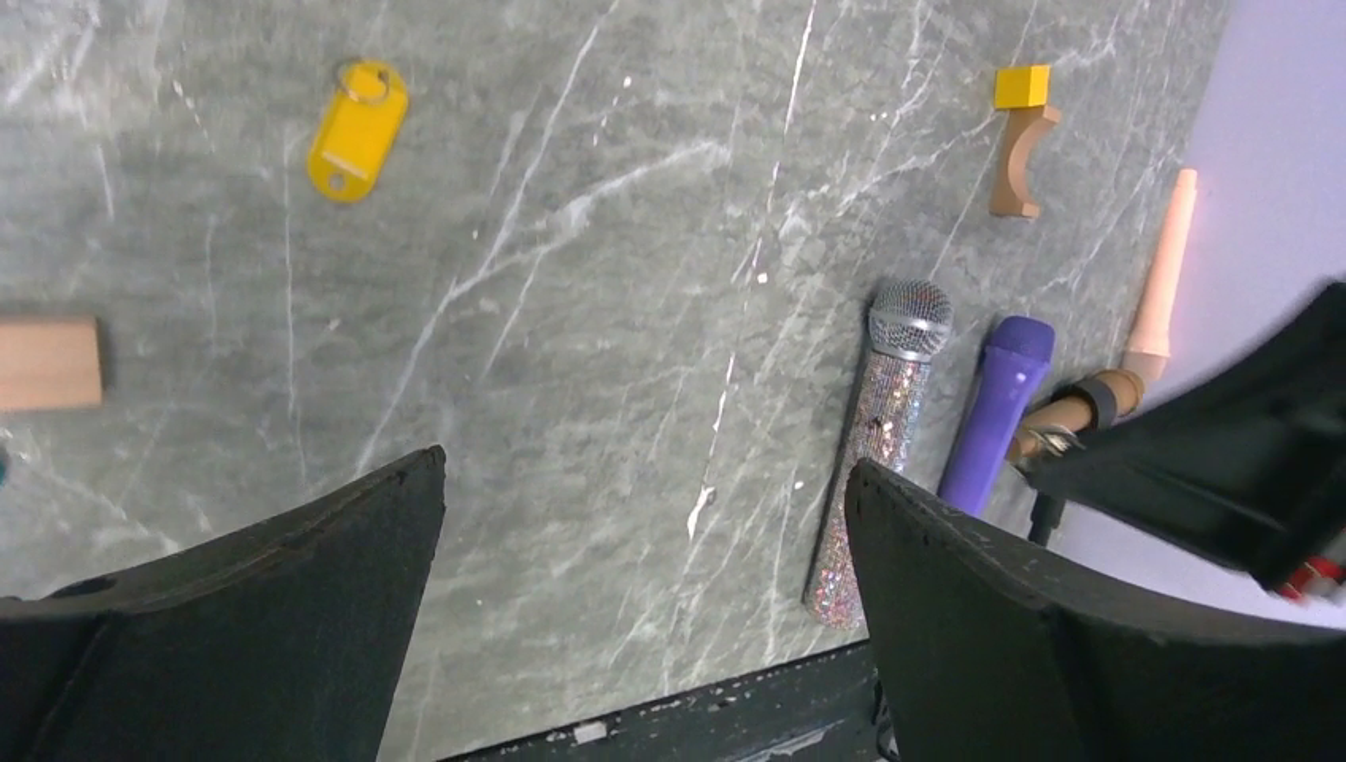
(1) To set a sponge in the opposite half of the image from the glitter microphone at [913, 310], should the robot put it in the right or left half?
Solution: Left
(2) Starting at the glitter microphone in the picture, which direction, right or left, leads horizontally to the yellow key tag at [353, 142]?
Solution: Left
